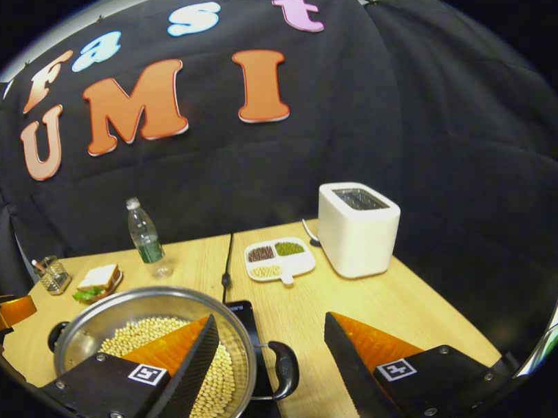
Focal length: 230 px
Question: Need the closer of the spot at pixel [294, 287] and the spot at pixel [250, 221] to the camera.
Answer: the spot at pixel [294, 287]

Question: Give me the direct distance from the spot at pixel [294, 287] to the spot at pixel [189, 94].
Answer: approx. 62.1 centimeters

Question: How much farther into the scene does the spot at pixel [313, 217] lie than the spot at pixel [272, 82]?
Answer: approx. 19.8 centimeters

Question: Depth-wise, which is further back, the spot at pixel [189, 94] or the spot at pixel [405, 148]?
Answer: the spot at pixel [405, 148]

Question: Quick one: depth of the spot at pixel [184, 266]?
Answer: approx. 50.3 centimeters

